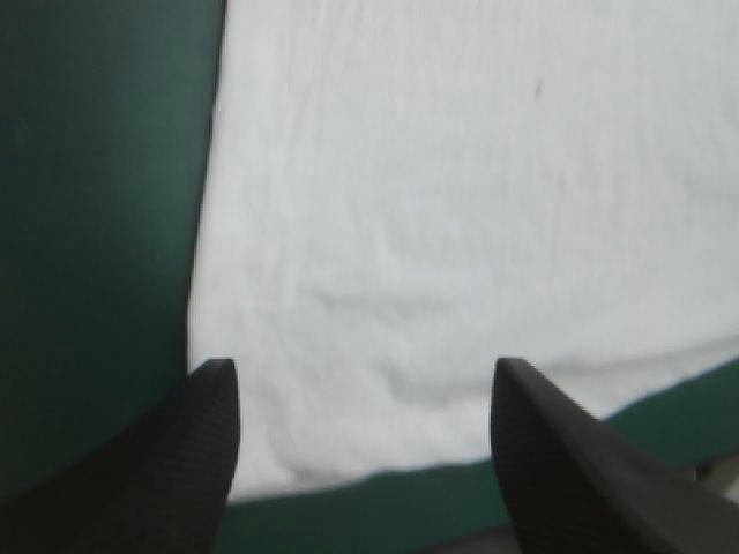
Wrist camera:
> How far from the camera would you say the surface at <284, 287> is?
Approx. 8.4 inches.
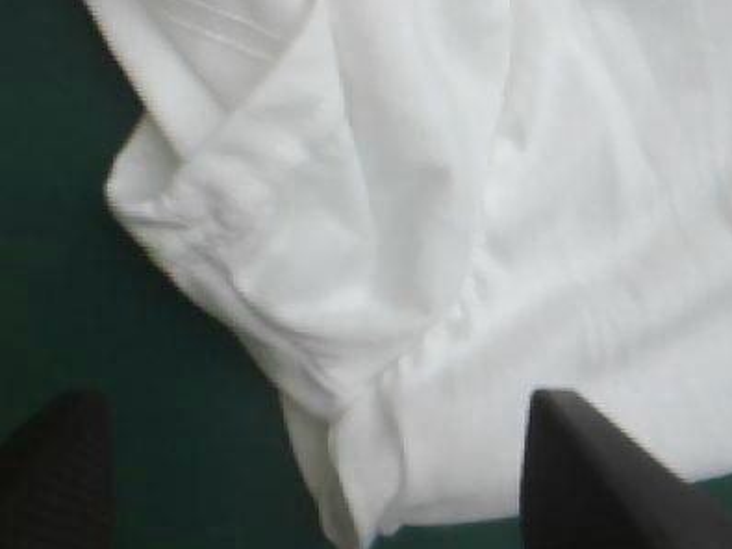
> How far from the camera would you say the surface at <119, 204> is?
Approx. 7.1 inches.
